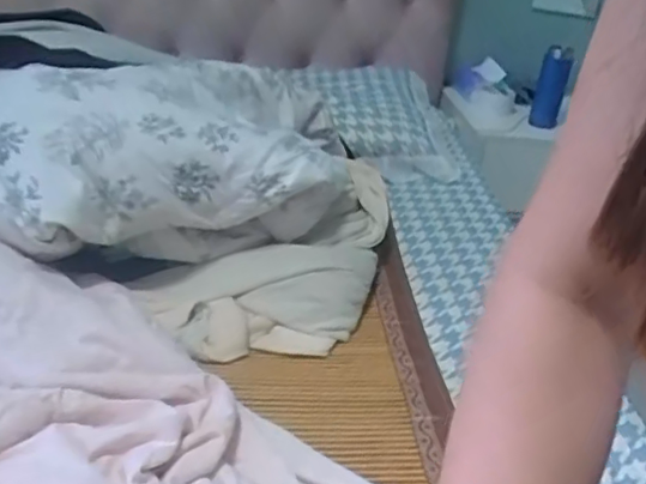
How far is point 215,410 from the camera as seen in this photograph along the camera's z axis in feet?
2.157

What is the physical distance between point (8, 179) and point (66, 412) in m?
0.318

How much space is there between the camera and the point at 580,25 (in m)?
1.681

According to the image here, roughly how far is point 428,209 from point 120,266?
0.545 meters

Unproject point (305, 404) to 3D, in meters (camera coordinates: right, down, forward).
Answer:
(-0.020, 0.182, 0.761)

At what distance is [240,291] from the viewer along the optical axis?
0.878 meters

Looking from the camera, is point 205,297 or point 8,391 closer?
point 8,391

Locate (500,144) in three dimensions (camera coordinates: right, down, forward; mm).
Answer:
(393, -216, 1506)

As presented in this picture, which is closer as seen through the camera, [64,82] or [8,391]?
[8,391]

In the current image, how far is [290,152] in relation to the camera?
890mm

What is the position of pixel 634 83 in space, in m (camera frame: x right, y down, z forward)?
(0.140, -0.071, 0.306)

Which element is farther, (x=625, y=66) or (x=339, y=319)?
(x=339, y=319)

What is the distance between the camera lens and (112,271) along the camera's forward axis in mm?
934

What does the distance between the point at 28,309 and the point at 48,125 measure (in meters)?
0.230

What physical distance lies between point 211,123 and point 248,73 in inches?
8.43

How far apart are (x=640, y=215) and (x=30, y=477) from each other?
1.713ft

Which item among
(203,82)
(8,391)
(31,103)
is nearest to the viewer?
(8,391)

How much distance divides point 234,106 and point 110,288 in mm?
349

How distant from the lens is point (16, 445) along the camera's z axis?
1.994ft

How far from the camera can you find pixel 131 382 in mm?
665

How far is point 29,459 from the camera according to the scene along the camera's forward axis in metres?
0.597

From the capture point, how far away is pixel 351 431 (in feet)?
2.405

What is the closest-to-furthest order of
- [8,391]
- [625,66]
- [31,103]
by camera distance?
[625,66] < [8,391] < [31,103]
